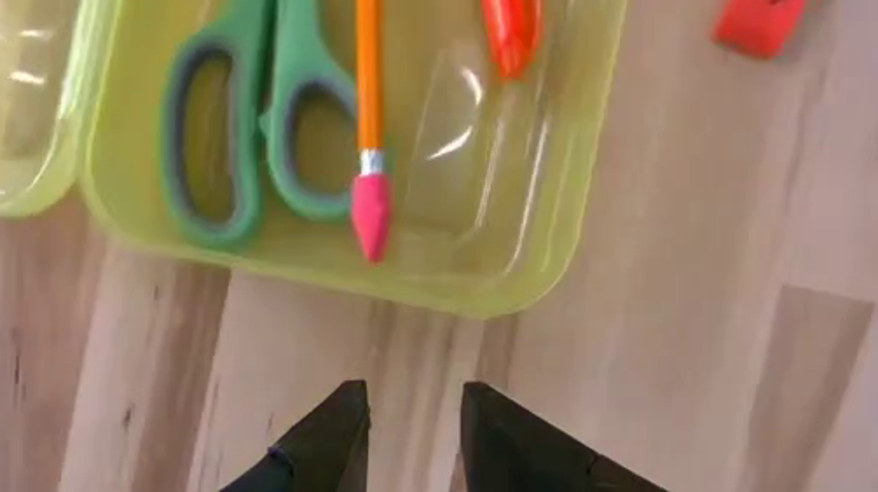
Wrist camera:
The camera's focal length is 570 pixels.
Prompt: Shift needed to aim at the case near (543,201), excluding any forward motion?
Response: Right by 47 mm / up by 26 mm

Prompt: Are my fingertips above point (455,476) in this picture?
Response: Yes

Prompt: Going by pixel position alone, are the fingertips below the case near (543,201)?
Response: Yes

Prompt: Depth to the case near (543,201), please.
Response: Approx. 189 mm

